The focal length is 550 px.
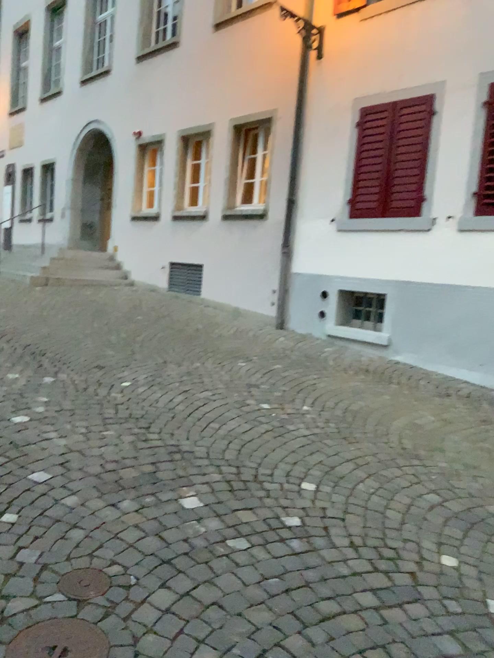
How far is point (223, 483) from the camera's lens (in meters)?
2.92

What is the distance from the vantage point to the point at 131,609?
189 cm

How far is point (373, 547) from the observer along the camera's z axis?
2.47 metres

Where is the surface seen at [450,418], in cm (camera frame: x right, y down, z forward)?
(166, 79, 443)

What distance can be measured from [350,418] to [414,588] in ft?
6.73

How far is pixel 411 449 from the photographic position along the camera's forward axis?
372 centimetres

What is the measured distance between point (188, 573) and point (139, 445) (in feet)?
4.10

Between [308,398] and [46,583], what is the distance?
298cm

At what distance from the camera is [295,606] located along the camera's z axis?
79.0 inches

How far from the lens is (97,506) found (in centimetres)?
250

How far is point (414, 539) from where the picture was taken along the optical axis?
259cm

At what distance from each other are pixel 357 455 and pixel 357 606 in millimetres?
1537

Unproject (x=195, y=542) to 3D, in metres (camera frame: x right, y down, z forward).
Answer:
(-0.21, 0.94, 2.32)

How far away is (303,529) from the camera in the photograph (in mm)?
2543

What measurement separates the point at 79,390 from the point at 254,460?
1568mm

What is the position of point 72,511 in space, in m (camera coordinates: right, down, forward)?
(-0.77, 0.84, 2.43)

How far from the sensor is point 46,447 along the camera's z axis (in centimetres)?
303
